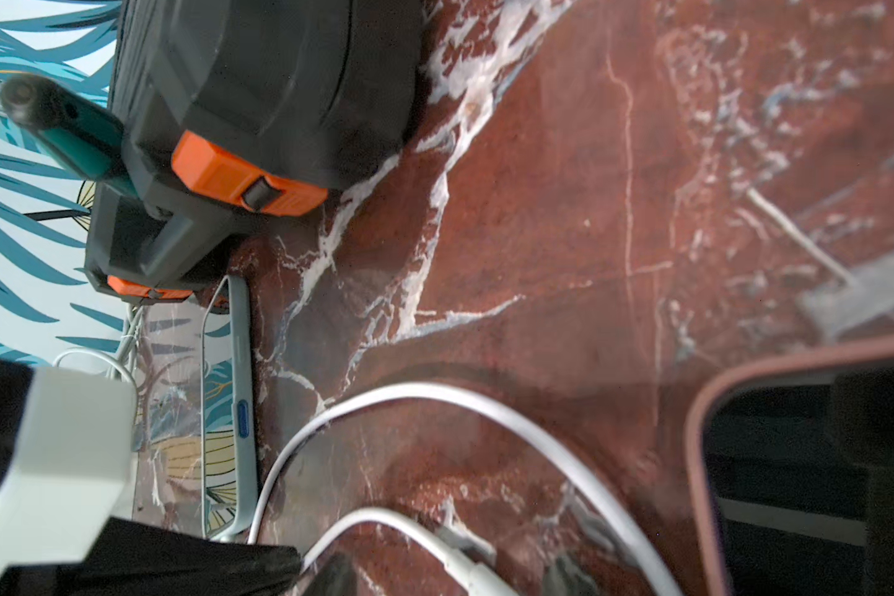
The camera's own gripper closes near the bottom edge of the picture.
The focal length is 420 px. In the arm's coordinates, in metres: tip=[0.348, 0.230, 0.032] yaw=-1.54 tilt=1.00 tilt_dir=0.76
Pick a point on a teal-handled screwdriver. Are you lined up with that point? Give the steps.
Teal-handled screwdriver: pixel (75, 129)
Where the gripper would land if lowered straight down: (508, 556)
Offset right in the image ≈ -0.137 m
Offset up in the image ≈ 0.140 m
Image right, in the arm's axes = (cos(yaw), sin(yaw)) = (cos(-1.54), sin(-1.54)) = (0.031, -1.000)
Image up, in the arm's axes = (-sin(yaw), cos(yaw)) = (1.000, 0.031)
Move = offset right × image right + offset up × image up = -0.137 × (0.031, -1.000) + 0.140 × (1.000, 0.031) = (0.136, 0.141) m
Goal = tip + move = (0.348, 0.230) + (0.136, 0.141) = (0.484, 0.371) m
Length of the move = √(0.136² + 0.141²) = 0.196 m
Lined up (within 0.02 m)? 0.196 ≥ 0.02, so no
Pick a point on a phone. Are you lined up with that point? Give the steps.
Phone: pixel (236, 461)
Where the gripper would land if lowered straight down: (508, 556)
Offset right in the image ≈ -0.177 m
Offset up in the image ≈ 0.014 m
Image right, in the arm's axes = (cos(yaw), sin(yaw)) = (cos(-1.54), sin(-1.54)) = (0.031, -1.000)
Image up, in the arm's axes = (-sin(yaw), cos(yaw)) = (1.000, 0.031)
Move = offset right × image right + offset up × image up = -0.177 × (0.031, -1.000) + 0.014 × (1.000, 0.031) = (0.009, 0.177) m
Goal = tip + move = (0.348, 0.230) + (0.009, 0.177) = (0.357, 0.407) m
Length of the move = √(0.009² + 0.177²) = 0.177 m
Lined up (within 0.02 m)? 0.177 ≥ 0.02, so no
